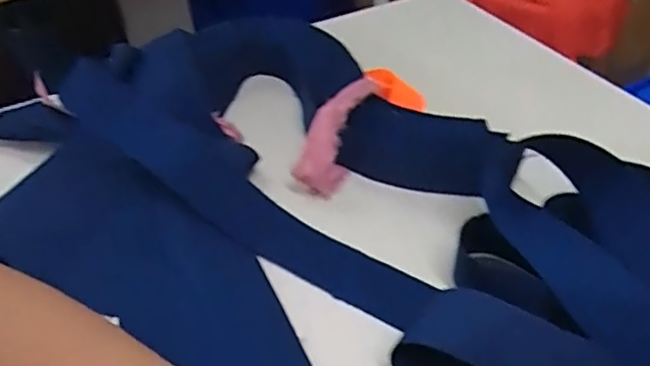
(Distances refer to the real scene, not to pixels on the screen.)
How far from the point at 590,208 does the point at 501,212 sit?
6.0 centimetres

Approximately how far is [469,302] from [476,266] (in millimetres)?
54

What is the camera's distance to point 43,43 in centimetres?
119.7

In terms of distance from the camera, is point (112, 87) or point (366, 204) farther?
point (112, 87)

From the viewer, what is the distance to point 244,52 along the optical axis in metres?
0.555

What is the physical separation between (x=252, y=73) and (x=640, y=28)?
0.695 m

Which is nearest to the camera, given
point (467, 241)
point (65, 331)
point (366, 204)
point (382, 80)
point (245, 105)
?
point (65, 331)

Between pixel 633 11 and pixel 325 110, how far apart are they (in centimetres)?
70.0

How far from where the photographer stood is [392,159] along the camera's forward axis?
44.6 cm

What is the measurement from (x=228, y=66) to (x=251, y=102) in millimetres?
39

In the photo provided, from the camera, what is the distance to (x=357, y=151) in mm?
440

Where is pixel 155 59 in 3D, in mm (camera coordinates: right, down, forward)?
(-140, -102, 512)

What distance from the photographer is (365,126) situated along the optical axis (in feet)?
1.440

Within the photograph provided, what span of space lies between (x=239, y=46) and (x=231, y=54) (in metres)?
0.010

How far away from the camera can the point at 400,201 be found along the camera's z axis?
1.431 feet

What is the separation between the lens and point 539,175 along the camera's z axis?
1.448ft

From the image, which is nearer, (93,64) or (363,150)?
(363,150)

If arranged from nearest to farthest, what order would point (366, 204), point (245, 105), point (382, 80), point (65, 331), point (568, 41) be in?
point (65, 331), point (366, 204), point (382, 80), point (245, 105), point (568, 41)

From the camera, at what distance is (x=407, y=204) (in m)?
0.434

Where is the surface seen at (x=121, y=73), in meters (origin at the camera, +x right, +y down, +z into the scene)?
(-0.164, -0.089, 0.502)

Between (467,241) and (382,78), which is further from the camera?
(382,78)

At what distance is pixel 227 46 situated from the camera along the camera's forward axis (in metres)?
0.554

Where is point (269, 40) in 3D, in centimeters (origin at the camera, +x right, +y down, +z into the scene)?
(-5.0, -13.0, 55.9)
